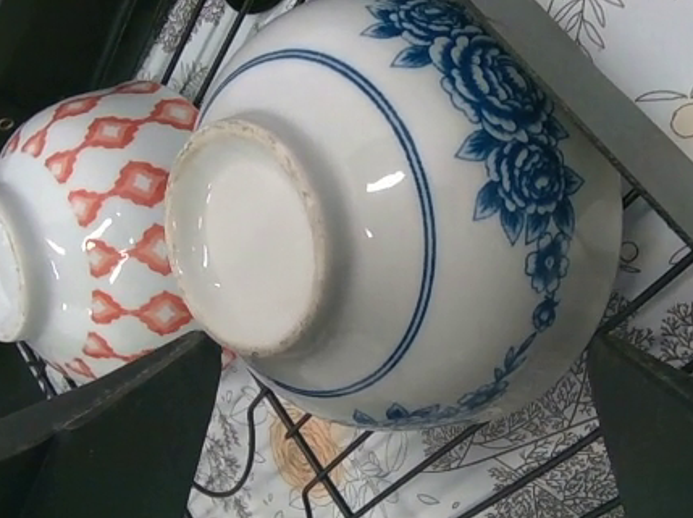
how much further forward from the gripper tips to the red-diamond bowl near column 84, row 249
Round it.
Approx. 4 centimetres
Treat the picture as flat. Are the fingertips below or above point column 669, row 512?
Above
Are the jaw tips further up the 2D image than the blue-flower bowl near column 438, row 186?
No
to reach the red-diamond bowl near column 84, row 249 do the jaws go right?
No
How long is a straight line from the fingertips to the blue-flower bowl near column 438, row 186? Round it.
Approx. 5 centimetres
